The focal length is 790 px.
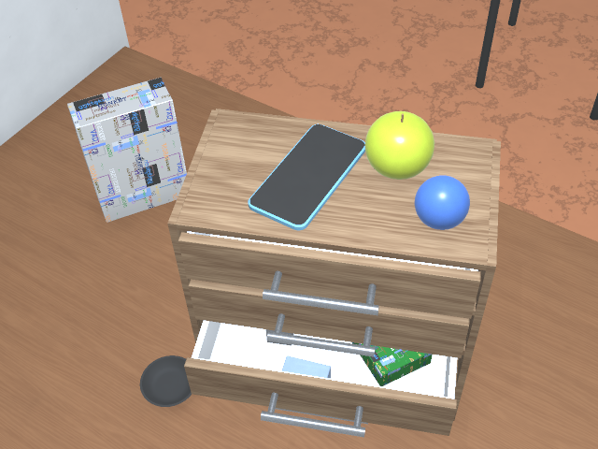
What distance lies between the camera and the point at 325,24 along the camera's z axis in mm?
2879

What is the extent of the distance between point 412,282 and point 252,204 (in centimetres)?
18.9

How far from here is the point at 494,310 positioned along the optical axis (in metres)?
1.169

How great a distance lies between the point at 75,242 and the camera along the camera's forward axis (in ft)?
4.182

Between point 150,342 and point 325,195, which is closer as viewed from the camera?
point 325,195

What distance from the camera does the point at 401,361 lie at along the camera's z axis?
975 mm

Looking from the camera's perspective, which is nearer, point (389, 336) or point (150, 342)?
point (389, 336)

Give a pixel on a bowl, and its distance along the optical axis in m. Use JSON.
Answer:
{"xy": [165, 382], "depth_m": 1.101}

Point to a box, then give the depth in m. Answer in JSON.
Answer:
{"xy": [131, 147], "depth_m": 1.207}

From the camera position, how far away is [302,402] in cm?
94.9

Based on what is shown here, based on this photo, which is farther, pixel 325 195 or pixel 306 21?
pixel 306 21

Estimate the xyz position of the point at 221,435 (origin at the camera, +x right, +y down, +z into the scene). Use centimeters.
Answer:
(-10.3, 28.2, 105.1)

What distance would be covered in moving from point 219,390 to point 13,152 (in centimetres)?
69.5

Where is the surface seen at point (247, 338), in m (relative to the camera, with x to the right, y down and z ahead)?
(-0.068, 0.150, 1.038)

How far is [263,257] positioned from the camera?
0.841 metres

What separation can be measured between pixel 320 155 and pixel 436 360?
31.5 centimetres

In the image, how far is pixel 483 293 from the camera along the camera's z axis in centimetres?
83.4

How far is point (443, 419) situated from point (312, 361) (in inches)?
7.34

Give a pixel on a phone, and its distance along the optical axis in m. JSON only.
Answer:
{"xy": [306, 177], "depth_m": 0.874}

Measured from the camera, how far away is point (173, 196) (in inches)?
52.00

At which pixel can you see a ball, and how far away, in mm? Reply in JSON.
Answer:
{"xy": [442, 202], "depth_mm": 790}
